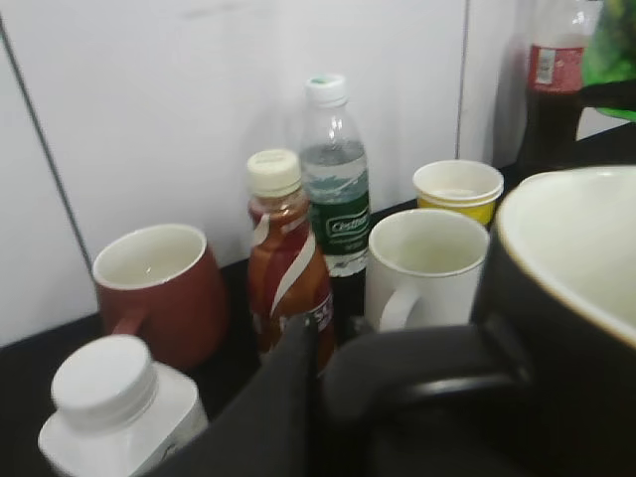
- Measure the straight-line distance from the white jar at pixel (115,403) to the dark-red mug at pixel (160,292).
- 12.3cm.
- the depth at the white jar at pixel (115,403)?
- 19.6cm.
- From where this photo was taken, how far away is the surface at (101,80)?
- 35.6cm.
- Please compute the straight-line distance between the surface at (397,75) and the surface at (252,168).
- 25.3cm.
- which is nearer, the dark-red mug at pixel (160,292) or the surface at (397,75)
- The dark-red mug at pixel (160,292).
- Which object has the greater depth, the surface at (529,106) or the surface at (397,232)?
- The surface at (529,106).
